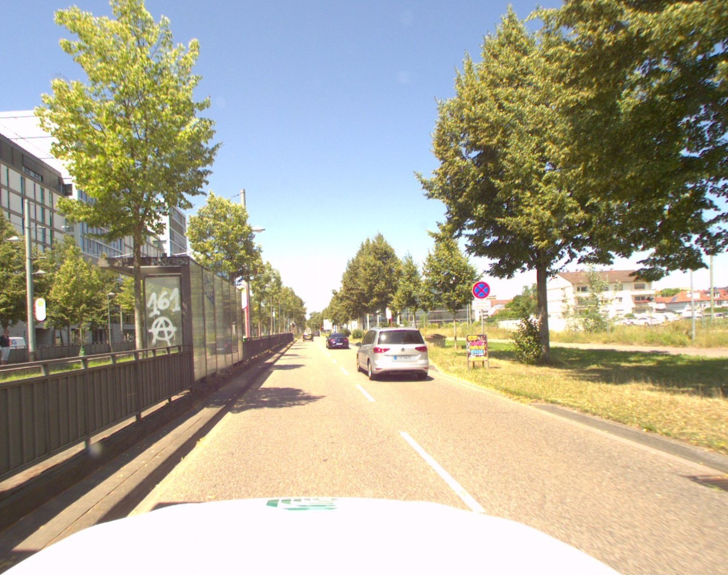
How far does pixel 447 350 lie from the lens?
27941mm

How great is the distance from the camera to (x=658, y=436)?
6236 mm

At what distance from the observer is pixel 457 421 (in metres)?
7.67

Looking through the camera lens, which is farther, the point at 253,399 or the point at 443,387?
the point at 443,387

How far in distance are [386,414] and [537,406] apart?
9.79 feet

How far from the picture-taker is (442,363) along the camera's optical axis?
61.6ft

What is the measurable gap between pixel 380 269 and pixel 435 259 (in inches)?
733

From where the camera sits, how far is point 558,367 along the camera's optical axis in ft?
56.1

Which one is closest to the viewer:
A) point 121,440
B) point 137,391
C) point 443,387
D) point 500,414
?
point 121,440

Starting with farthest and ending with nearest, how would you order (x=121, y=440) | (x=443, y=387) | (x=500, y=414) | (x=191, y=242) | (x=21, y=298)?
1. (x=21, y=298)
2. (x=191, y=242)
3. (x=443, y=387)
4. (x=500, y=414)
5. (x=121, y=440)

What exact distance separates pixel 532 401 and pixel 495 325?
4202 cm

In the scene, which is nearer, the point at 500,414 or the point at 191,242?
the point at 500,414

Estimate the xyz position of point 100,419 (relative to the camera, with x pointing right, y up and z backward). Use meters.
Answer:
(-2.97, -1.45, -4.47)

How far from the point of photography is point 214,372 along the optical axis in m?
10.6

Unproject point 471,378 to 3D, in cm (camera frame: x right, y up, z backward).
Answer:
(292, -257, -1294)

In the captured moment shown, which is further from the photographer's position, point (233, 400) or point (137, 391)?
point (233, 400)

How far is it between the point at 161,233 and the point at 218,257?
7.92m

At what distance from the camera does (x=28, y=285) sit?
33.6 meters

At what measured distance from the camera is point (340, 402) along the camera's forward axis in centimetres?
949

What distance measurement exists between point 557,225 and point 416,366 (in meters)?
6.42

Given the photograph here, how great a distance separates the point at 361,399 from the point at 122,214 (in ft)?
20.4

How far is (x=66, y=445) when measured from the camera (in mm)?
3754

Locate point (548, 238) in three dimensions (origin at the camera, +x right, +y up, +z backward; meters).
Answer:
(5.69, 1.47, -15.40)
